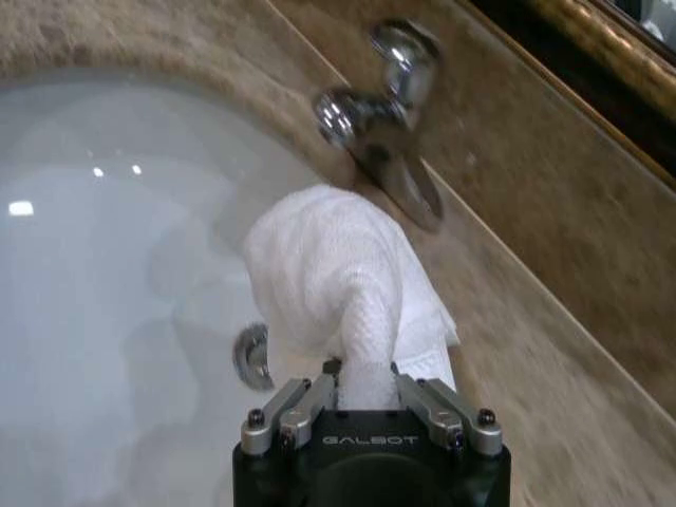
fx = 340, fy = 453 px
What's the camera's distance to the surface at (382, 345) (centimeters)? No need to be exact. Leave out the unit.
Answer: 17
From the camera, how far is the surface at (378, 399) (centimeters)? No need to be exact. Leave out the unit.
Answer: 16
Checking: how far is the surface at (382, 345) from the surface at (378, 399) (centimeters)? No need to be exact. Leave out the unit.
Answer: 2
